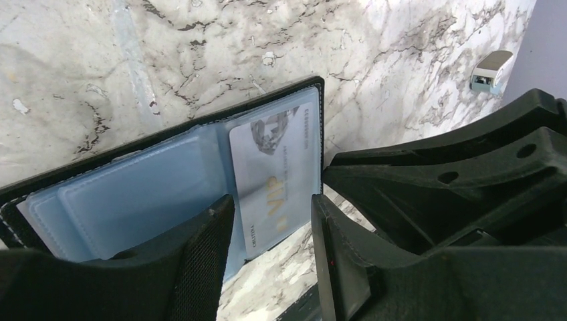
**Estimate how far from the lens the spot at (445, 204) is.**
about 151 mm

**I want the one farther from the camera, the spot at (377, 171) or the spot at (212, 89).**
the spot at (377, 171)

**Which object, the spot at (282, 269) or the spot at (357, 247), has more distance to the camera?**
the spot at (282, 269)

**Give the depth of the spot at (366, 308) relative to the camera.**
about 58 mm

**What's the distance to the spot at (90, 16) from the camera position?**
about 92 mm

